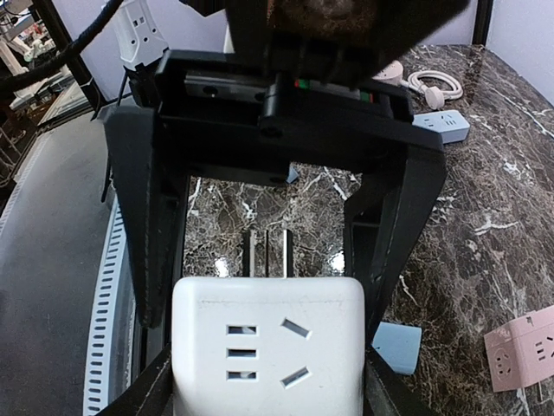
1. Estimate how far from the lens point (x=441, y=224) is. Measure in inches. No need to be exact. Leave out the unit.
12
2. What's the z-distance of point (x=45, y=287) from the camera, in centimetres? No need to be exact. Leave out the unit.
35
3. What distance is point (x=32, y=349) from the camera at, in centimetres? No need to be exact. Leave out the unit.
29
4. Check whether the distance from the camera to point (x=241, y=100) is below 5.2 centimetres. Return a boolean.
false
